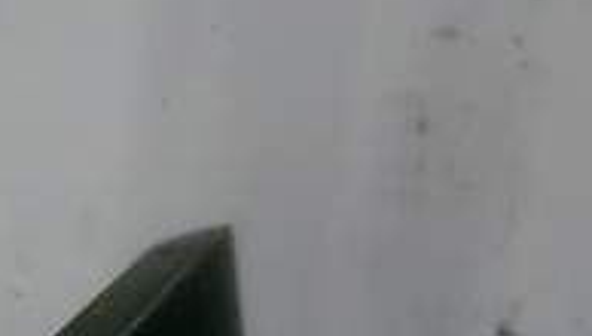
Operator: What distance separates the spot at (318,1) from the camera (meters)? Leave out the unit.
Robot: 0.232
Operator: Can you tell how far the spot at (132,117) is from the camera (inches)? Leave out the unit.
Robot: 9.9
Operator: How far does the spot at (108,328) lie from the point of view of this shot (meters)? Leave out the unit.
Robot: 0.074
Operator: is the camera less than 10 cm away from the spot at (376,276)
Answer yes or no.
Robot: No.
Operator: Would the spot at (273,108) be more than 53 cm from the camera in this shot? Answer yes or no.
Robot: No.
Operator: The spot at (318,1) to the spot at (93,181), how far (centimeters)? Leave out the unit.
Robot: 10.4
